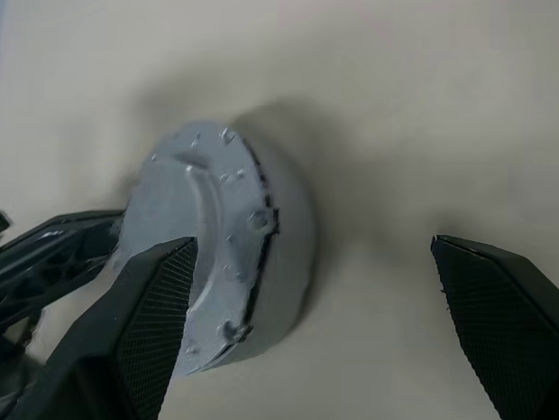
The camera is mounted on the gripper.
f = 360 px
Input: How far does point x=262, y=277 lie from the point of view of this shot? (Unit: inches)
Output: ~4.4 inches
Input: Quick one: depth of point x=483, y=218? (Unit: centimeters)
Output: ~10.6 centimeters
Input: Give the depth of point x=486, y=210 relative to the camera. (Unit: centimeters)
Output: ~10.6 centimeters
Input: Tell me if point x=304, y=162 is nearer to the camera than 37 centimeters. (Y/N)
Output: Y
